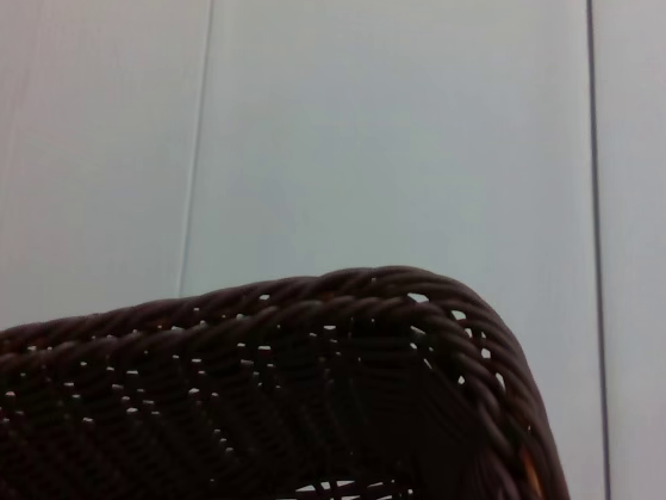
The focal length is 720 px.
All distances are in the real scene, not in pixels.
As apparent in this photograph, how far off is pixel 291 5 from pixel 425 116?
17.4cm

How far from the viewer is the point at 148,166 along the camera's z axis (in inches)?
25.75

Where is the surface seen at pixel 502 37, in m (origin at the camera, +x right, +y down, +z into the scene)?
(0.119, -0.149, 0.508)

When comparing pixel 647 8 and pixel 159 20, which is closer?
pixel 647 8

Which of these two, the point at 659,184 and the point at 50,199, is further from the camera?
the point at 50,199

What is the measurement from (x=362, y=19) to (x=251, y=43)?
10.9cm

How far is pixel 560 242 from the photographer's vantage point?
45.2 cm

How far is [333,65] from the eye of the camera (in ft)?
1.894

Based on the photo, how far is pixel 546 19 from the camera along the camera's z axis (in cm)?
49.2

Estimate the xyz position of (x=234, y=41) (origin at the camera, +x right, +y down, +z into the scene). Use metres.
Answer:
(-0.086, -0.182, 0.636)

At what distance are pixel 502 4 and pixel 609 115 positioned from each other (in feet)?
0.381

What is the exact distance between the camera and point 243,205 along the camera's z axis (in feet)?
1.935

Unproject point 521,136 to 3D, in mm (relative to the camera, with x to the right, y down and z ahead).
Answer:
(126, -76, 483)

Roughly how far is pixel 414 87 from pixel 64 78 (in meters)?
0.392

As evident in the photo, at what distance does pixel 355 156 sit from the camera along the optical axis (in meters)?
0.547

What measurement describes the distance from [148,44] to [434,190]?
0.339m

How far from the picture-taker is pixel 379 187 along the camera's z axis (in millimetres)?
529

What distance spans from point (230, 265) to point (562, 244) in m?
0.262

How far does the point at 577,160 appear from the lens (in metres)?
0.459

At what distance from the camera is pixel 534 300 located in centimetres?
45.1

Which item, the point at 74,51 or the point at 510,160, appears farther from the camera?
the point at 74,51
